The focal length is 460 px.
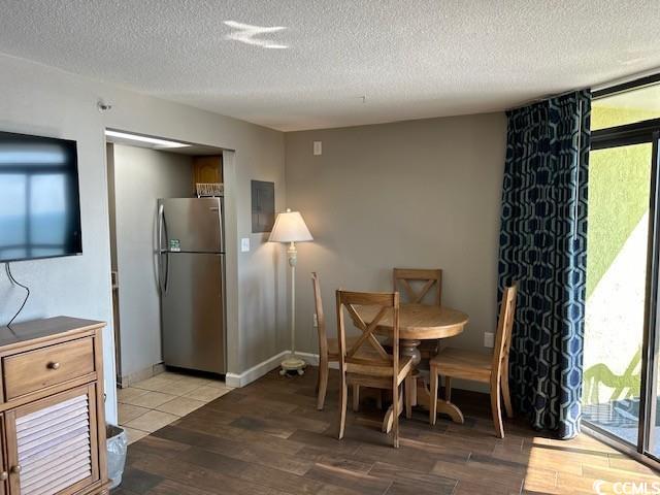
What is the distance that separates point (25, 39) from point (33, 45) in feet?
0.27

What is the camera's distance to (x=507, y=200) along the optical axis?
11.9ft

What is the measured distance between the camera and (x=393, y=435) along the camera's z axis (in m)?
3.14

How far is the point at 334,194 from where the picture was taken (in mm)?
4492

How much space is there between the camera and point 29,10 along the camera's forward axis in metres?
1.84

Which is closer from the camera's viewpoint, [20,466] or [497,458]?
[20,466]

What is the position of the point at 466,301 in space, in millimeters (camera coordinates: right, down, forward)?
(1176, 466, 3965)

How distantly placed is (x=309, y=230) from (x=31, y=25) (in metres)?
2.98

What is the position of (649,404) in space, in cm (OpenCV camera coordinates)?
(198, 98, 286)

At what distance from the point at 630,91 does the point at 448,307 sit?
6.64 ft

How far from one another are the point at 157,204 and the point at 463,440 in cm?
333

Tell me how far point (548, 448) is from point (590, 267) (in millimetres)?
1274

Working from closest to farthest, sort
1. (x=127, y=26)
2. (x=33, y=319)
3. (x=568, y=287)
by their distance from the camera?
(x=127, y=26) < (x=33, y=319) < (x=568, y=287)

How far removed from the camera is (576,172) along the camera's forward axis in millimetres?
3133

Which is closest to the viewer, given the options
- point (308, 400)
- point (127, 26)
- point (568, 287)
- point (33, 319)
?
point (127, 26)

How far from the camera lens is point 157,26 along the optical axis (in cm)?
201

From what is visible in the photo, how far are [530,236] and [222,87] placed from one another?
244cm

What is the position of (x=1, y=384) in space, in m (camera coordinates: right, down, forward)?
(-1.40, 0.58, 1.97)

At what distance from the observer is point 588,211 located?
314 cm

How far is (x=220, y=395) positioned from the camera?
395 centimetres

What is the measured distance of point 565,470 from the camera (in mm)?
2760

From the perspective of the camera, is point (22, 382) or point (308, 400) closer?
point (22, 382)

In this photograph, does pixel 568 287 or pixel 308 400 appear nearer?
pixel 568 287
